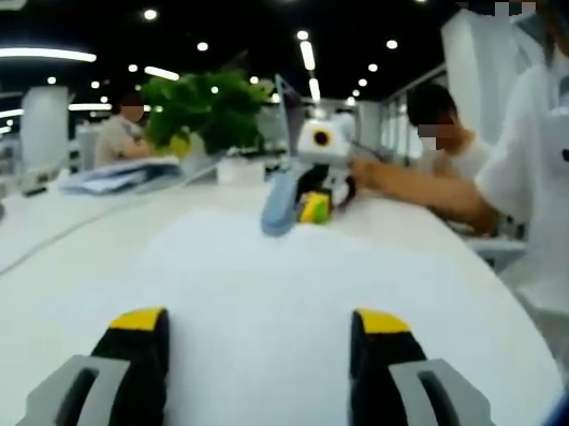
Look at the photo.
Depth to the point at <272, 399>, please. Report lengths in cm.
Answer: Roughly 7.2 cm.
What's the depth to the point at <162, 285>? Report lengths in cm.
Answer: It's about 13.9 cm away.
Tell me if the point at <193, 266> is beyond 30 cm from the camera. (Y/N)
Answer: N.
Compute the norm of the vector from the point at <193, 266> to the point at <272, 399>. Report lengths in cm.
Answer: They're about 12.2 cm apart.
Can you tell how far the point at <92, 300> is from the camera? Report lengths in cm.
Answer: Estimated at 10.6 cm.
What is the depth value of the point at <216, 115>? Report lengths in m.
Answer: 0.414 m.
